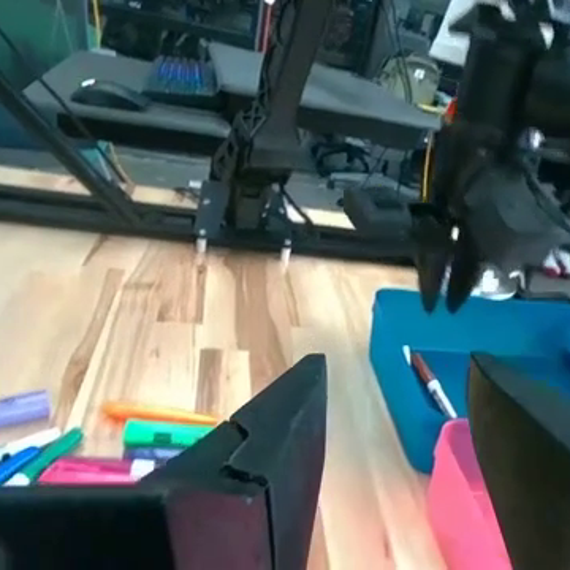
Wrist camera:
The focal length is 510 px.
<question>If the teal marker at [148, 434] should be pushed away from the purple marker at [24, 409], do the fingers go on its left or right side in the camera image?
[A] right
[B] left</question>
<answer>B</answer>
<question>If x runs from the photo's left edge rightward, is the teal marker at [148, 434]'s x minus the purple marker at [24, 409]'s x positive?
[A] no
[B] yes</question>
<answer>B</answer>
